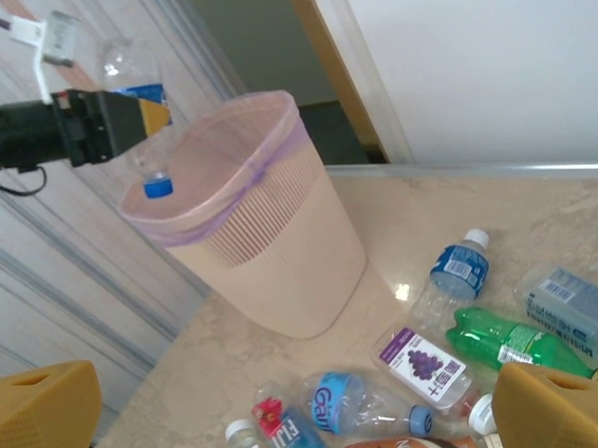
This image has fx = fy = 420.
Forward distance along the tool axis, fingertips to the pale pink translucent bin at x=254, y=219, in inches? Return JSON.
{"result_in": 14.6}
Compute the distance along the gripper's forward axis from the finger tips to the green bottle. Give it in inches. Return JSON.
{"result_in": 10.8}
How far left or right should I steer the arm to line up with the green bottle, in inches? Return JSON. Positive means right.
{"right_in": 8.4}
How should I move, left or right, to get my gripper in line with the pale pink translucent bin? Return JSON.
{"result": "left"}
